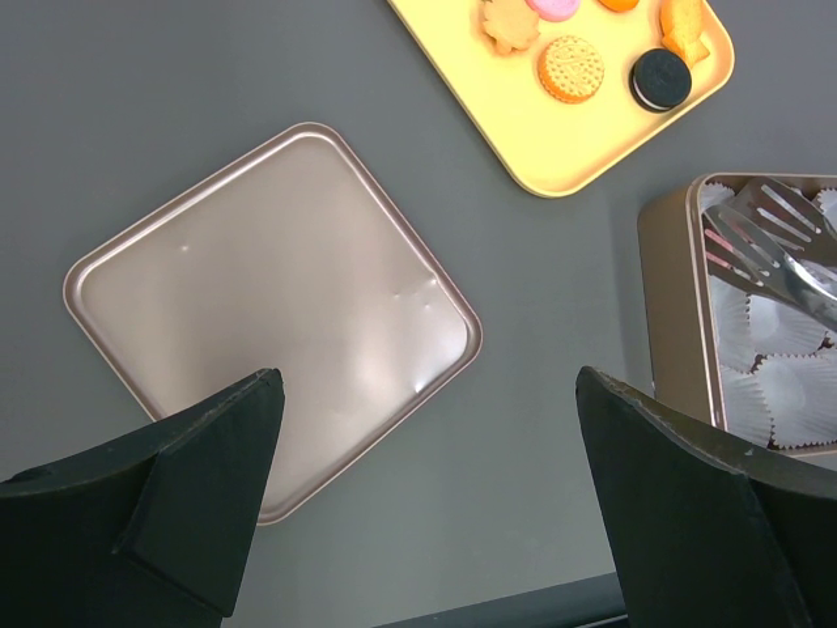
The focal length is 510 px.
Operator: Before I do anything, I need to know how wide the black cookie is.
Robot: 4.6 centimetres.
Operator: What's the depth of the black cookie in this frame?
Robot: 37.4 centimetres.
